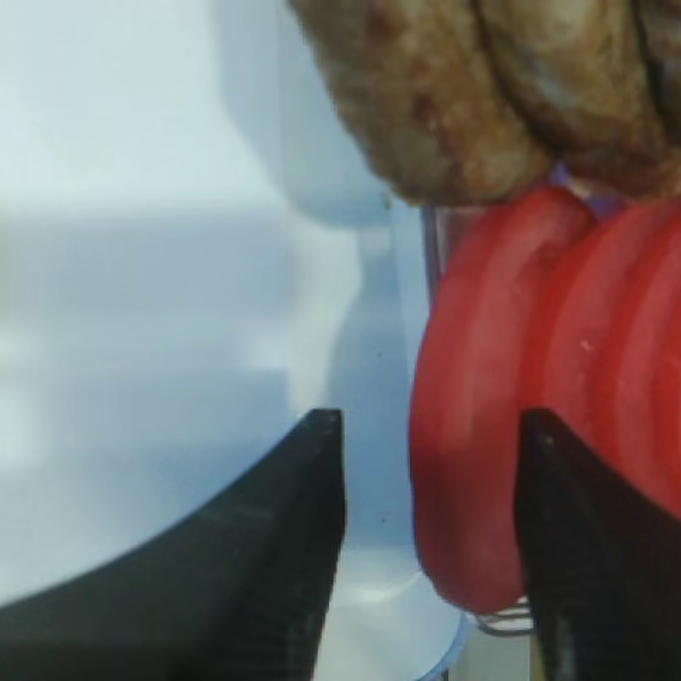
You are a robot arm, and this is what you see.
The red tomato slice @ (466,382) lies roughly 2.0 cm from the fingertips.
